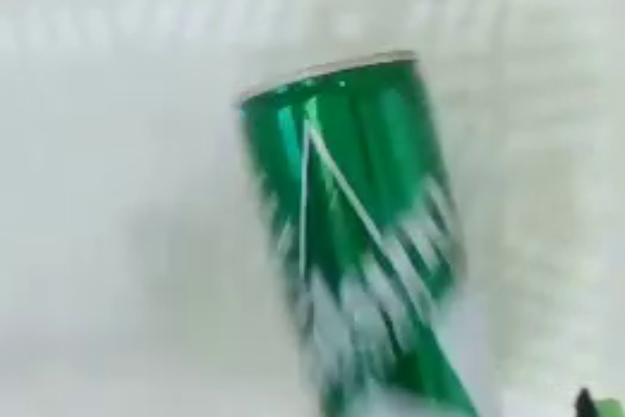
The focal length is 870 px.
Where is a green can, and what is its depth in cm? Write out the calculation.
Position in the image: (360, 260)
Opposite edges: (292, 318), (464, 275)
Span in the image = √((464 - 292)² + (318 - 275)²) = 177 px
Physical span ≈ 5.3 cm
Distance = focal length × physical span / span in the image = 870 × 5.3 / 177 = 26.1 cm
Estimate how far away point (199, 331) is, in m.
0.305
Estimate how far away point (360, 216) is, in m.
0.243
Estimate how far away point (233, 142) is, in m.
0.290
